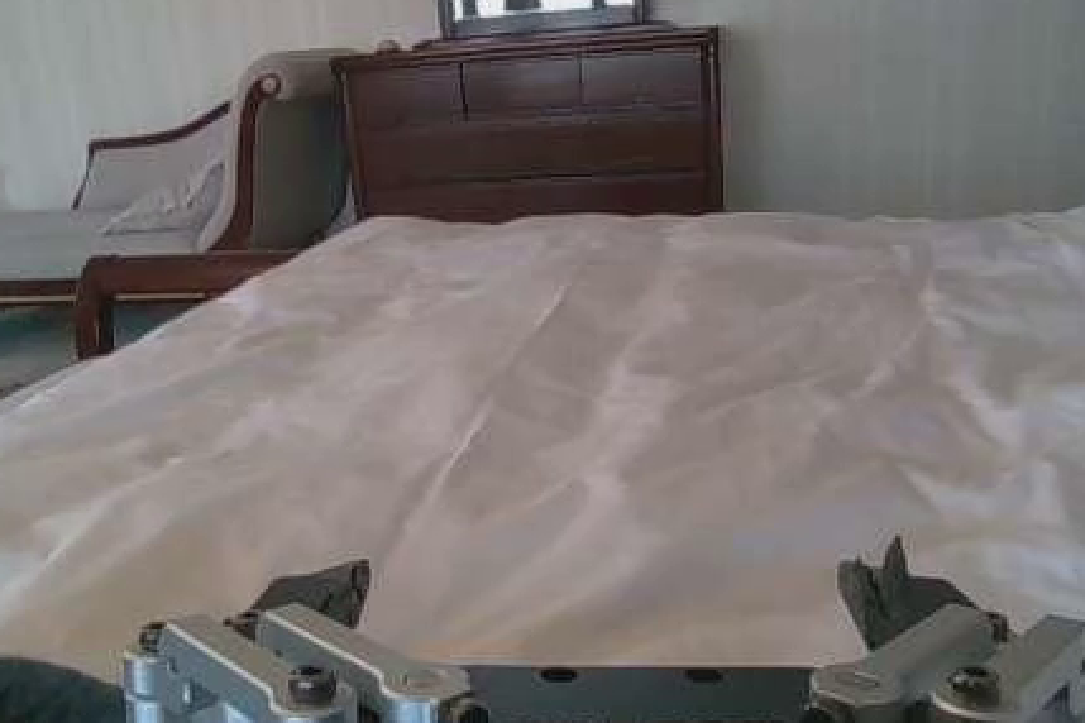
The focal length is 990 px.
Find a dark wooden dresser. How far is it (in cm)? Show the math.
Location: (529, 125)
Opposite edges: (350, 132), (719, 118)
Size in the image = √((719 - 350)² + (132 - 118)²) = 369 px
True size ≈ 112.6 cm
Depth = focal length · true size / size in the image = 990 · 112.6 / 369 = 302.1 cm
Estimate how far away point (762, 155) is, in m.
3.334
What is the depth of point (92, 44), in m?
3.580
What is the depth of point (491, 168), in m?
3.027
